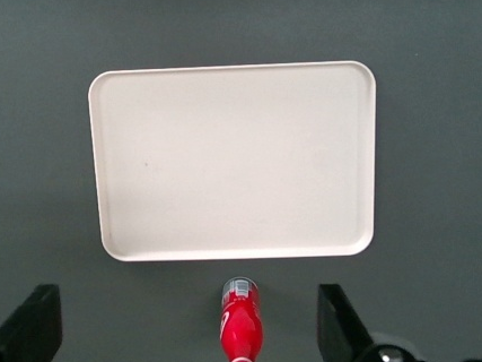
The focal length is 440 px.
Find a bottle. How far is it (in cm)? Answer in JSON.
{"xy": [241, 334], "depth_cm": 50.3}
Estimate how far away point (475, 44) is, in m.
0.567
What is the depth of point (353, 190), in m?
0.602
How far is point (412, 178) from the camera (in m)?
0.597
